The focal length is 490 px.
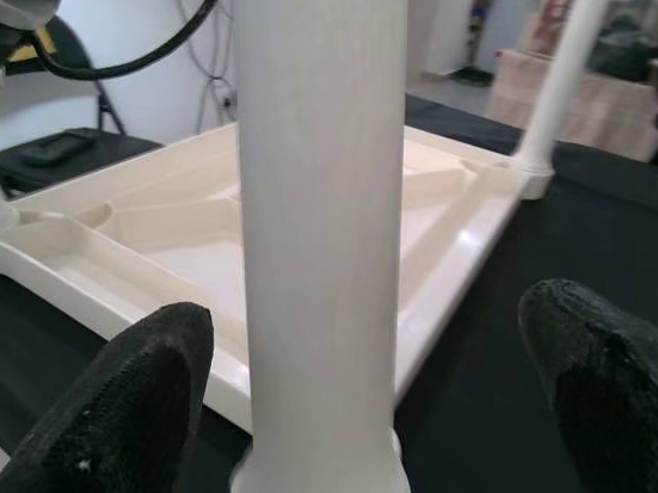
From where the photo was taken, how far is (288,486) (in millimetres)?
115

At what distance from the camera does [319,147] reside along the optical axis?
3.81 inches

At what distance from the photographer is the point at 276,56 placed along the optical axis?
0.093 metres

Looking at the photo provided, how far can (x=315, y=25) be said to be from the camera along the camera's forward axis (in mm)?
90

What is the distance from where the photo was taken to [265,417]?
0.114 metres

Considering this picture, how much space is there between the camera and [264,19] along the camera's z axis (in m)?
0.092

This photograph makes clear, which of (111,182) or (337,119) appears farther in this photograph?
(111,182)

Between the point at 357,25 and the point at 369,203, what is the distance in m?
0.035

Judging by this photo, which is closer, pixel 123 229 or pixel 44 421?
pixel 44 421

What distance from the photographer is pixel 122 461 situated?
63 millimetres

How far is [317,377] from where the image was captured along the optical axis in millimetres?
107

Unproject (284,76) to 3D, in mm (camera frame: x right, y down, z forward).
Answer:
(-9, -33, 94)

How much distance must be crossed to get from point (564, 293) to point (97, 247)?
1.107ft

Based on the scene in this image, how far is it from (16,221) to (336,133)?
0.350 metres

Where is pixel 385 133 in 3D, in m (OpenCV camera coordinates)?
(0.012, -0.024, 0.105)

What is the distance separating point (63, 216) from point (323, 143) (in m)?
0.339

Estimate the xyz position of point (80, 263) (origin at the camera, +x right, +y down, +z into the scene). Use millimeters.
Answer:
(-184, 12, 356)

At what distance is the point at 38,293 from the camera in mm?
334

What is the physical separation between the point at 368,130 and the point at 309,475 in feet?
0.263

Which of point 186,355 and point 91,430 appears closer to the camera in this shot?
point 91,430

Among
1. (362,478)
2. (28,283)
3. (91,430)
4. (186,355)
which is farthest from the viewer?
(28,283)

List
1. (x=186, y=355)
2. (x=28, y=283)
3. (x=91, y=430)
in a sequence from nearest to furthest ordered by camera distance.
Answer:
(x=91, y=430), (x=186, y=355), (x=28, y=283)
